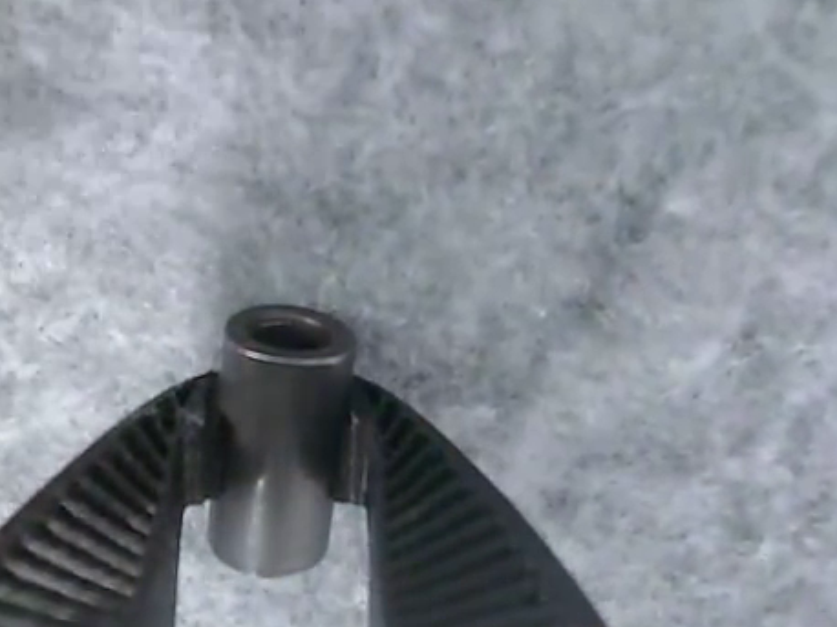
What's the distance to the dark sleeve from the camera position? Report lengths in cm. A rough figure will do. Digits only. 11
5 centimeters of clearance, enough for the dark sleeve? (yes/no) yes
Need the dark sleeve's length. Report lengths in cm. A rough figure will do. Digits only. 4
